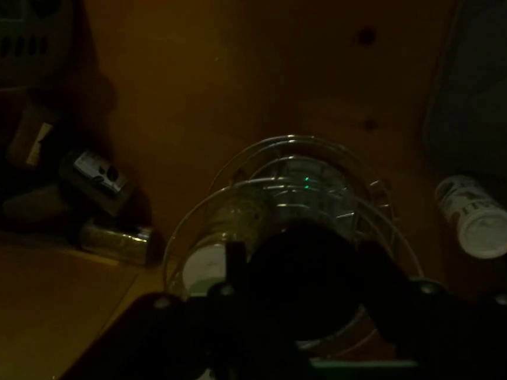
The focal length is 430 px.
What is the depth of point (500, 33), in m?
0.348
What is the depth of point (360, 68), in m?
0.385
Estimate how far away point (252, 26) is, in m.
0.388
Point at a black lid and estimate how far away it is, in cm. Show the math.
Pixel: (305, 269)
Opposite edges: (264, 241), (352, 317)
Size in pixels = √((352 − 264)² + (317 − 241)²) = 116 px
Actual size ≈ 4.5 cm
Distance from the camera = focal length × actual size / size in pixels = 430 × 4.5 / 116 = 16.7 cm
